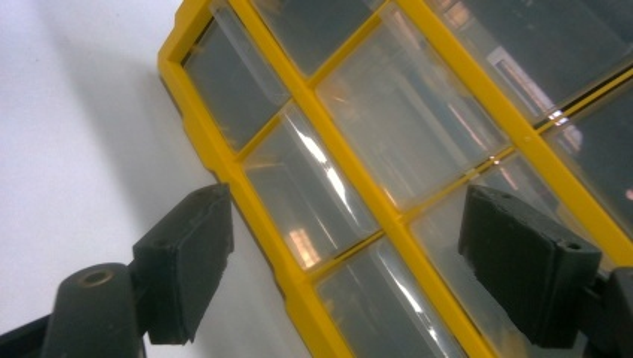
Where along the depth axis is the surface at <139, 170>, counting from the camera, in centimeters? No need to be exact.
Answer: 24 centimeters.
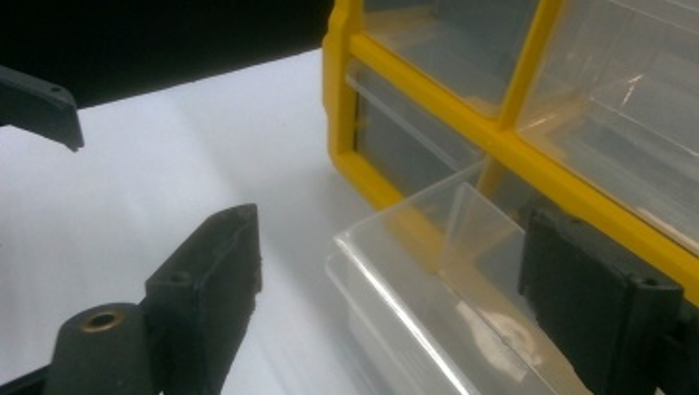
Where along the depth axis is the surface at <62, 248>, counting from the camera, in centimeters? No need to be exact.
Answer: 28 centimeters.
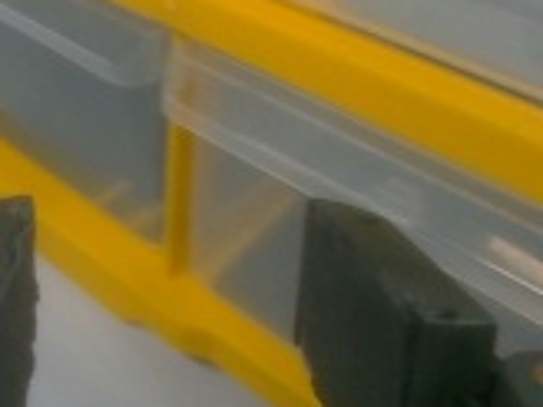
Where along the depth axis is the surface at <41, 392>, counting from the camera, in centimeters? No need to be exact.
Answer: 21 centimeters.
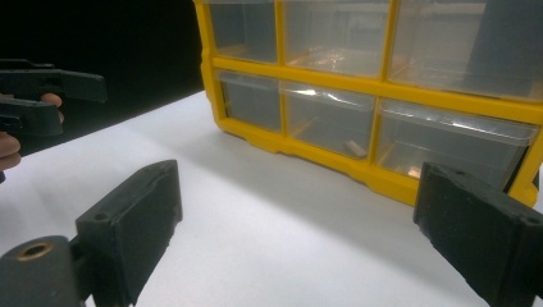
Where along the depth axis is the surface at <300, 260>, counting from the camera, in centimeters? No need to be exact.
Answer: 24 centimeters.
